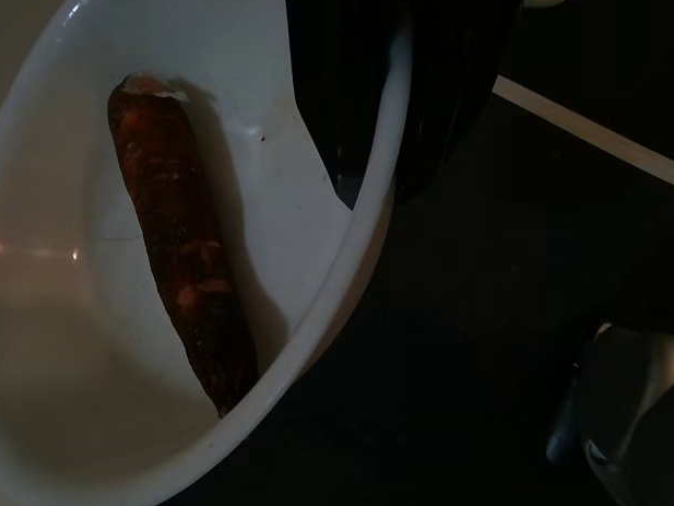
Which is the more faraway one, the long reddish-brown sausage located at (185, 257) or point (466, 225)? Point (466, 225).
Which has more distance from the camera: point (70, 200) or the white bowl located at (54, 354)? Point (70, 200).
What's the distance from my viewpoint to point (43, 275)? 0.164 metres.
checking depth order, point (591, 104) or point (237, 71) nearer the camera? Point (237, 71).
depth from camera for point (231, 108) 0.145 metres.
